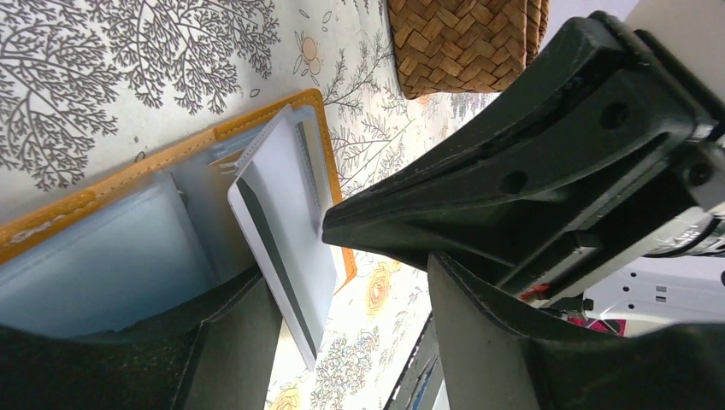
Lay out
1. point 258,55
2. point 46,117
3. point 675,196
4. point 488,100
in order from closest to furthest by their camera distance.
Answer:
point 46,117 < point 675,196 < point 258,55 < point 488,100

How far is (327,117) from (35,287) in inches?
5.08

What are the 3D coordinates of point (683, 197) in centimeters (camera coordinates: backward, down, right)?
(-10.2, -0.3, 9.0)

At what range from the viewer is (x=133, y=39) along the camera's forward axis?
9.7 centimetres

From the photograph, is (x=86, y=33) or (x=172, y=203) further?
(x=172, y=203)

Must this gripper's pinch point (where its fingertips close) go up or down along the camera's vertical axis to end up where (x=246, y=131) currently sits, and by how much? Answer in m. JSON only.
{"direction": "up", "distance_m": 0.047}

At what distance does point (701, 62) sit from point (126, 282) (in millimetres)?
171

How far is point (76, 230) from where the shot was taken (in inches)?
3.45

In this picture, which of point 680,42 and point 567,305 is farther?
point 567,305

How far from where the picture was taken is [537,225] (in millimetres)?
134

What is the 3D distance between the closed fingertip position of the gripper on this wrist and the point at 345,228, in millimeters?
12

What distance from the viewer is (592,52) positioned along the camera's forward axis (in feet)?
0.36

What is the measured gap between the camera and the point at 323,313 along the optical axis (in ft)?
0.52

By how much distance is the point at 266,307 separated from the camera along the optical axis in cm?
11.6

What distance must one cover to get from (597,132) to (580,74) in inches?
0.99

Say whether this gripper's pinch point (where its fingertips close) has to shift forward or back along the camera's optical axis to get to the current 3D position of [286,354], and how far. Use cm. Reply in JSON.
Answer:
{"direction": "forward", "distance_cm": 2.3}

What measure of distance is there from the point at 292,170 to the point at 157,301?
2.51 inches

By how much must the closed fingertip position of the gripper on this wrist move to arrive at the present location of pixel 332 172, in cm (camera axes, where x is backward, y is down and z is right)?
(-3.6, -3.7, -1.4)

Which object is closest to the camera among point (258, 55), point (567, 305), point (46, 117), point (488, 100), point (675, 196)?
point (46, 117)

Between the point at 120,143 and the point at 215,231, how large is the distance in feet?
0.13

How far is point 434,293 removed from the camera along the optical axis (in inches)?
5.37

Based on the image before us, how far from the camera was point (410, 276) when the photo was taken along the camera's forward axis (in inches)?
12.49

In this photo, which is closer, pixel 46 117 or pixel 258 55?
pixel 46 117

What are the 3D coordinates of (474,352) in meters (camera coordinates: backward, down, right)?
(-0.089, 0.035, 0.027)

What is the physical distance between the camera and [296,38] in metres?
0.15

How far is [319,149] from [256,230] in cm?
7.2

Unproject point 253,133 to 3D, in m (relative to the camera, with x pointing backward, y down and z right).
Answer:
(-0.134, -0.027, -0.040)
